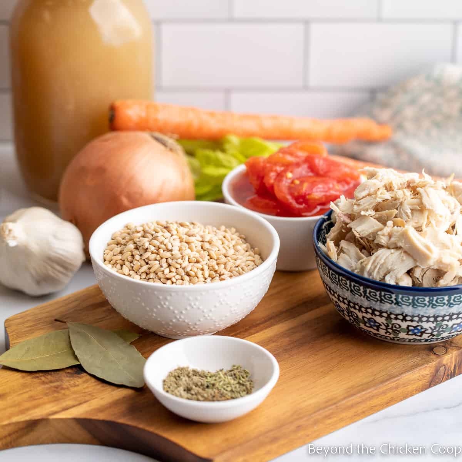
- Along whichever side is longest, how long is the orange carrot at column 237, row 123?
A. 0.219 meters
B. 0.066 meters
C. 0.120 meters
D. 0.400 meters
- A.
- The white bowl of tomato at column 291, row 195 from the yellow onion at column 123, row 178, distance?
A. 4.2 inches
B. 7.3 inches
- A.
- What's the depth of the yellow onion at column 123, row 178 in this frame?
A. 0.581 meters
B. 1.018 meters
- A.
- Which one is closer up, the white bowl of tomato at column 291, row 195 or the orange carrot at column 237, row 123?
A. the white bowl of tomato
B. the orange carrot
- A.
